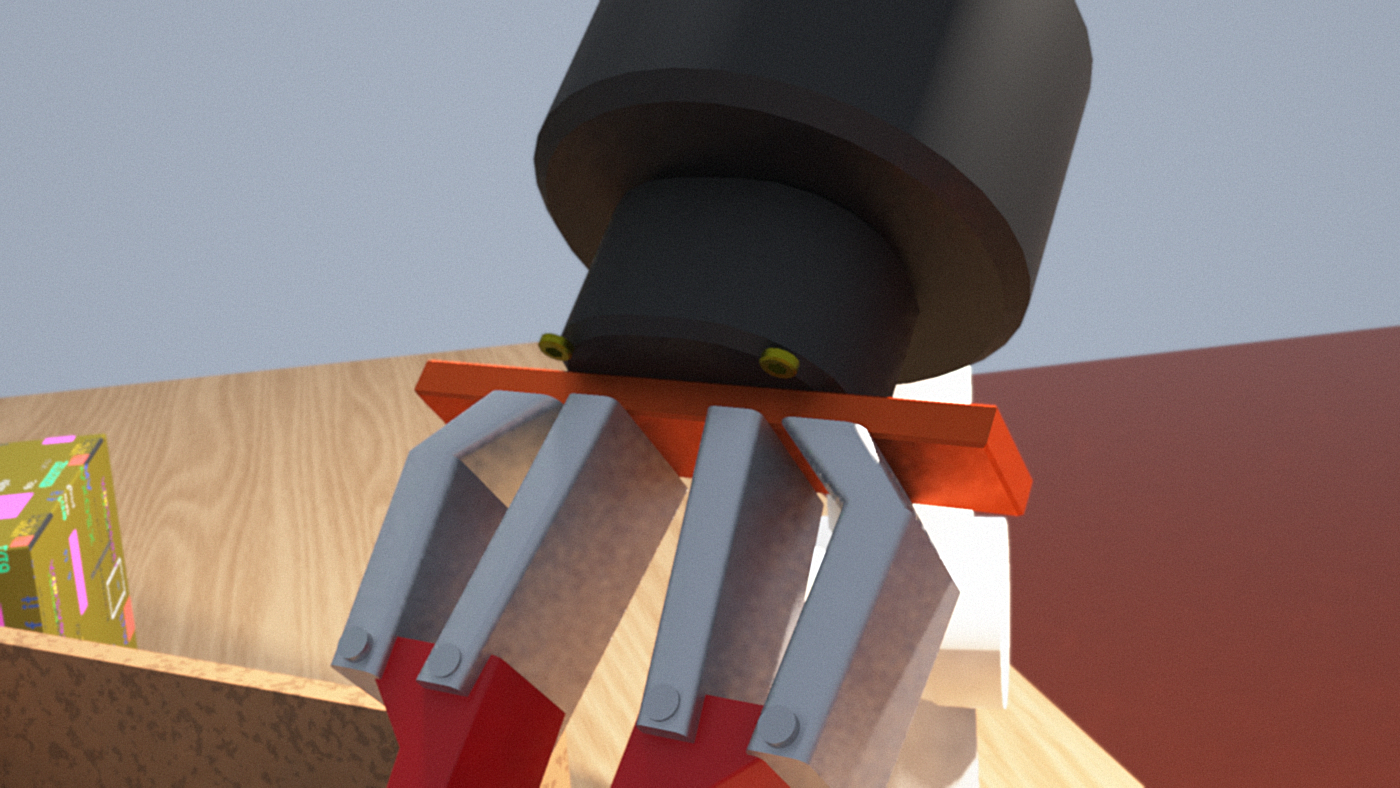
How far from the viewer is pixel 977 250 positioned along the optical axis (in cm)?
22.3

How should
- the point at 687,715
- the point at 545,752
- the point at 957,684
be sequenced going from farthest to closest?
the point at 957,684 > the point at 545,752 > the point at 687,715

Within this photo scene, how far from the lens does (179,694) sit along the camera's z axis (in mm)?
410

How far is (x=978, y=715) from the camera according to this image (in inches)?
34.29

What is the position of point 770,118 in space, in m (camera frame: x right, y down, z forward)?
(0.009, -0.035, 0.212)

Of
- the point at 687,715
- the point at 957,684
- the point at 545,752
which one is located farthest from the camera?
the point at 957,684

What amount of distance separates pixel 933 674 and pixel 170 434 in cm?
112.7

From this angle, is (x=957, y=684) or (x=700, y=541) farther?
(x=957, y=684)

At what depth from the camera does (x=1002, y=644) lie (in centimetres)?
61.0

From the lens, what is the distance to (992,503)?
8.35 inches

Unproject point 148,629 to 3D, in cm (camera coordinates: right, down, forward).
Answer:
(-35.2, 15.0, 106.8)

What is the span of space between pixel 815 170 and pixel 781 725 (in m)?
0.074

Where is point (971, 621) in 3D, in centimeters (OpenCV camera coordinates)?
(9.8, 8.2, 60.2)

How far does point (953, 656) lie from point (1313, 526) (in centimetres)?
340.4

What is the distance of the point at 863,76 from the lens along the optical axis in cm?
21.1

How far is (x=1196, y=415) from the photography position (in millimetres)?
4727

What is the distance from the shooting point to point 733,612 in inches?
7.97

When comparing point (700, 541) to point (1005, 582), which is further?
point (1005, 582)

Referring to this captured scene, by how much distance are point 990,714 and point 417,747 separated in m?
0.701

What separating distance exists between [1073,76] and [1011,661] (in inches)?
117.17

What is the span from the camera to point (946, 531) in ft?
2.012

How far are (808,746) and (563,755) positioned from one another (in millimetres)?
193
